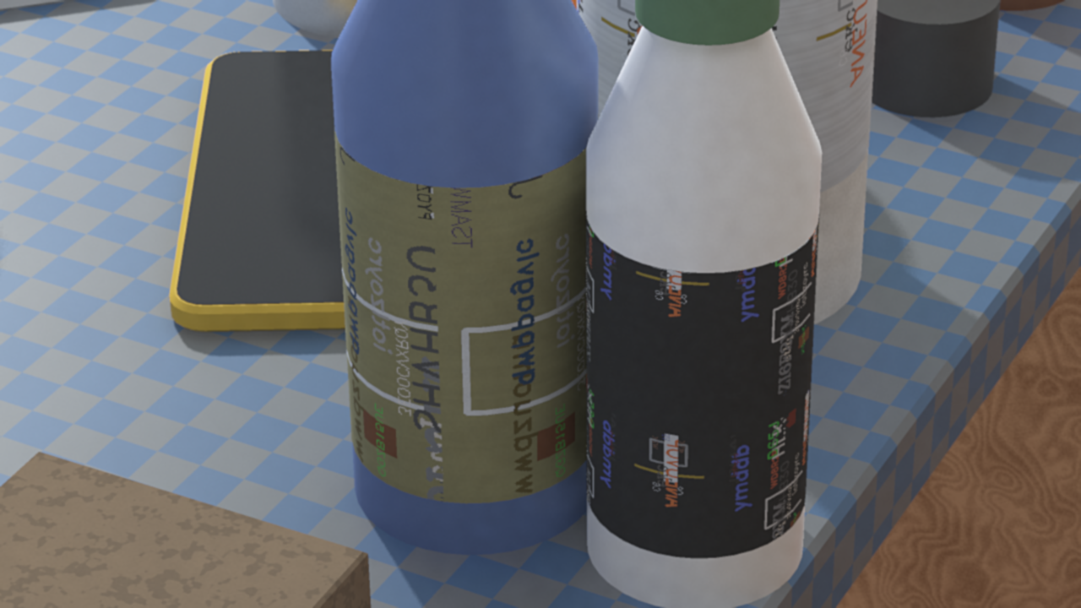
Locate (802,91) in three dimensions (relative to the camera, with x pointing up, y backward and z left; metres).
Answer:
(0.052, -0.723, -0.065)

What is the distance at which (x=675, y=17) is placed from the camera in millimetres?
598

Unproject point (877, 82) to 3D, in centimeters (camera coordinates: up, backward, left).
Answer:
(6.5, -85.9, -9.8)

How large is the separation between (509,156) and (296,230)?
0.570ft

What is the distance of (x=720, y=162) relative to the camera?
0.607 m

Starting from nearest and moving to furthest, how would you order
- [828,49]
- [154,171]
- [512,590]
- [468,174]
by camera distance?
1. [468,174]
2. [512,590]
3. [828,49]
4. [154,171]

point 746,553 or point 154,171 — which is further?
point 154,171

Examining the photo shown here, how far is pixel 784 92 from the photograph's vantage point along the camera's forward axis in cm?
61.3

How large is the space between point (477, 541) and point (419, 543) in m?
0.014

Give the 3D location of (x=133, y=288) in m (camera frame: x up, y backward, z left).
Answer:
(0.004, -0.783, 0.108)

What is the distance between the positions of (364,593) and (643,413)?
75 mm

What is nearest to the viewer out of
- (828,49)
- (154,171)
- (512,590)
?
(512,590)

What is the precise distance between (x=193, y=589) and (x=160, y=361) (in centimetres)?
16.4

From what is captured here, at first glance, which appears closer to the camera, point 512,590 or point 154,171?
point 512,590

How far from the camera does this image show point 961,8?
84.8cm

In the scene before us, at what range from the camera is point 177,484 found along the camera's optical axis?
0.709m

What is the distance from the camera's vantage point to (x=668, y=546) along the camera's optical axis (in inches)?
25.88

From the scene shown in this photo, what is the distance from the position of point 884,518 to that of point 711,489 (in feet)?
0.312

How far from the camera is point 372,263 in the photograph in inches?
25.62

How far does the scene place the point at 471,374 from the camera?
65.7 cm

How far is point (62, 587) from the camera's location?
1.964 feet

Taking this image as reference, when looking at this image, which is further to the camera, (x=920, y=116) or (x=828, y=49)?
(x=920, y=116)

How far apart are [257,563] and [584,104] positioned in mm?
123
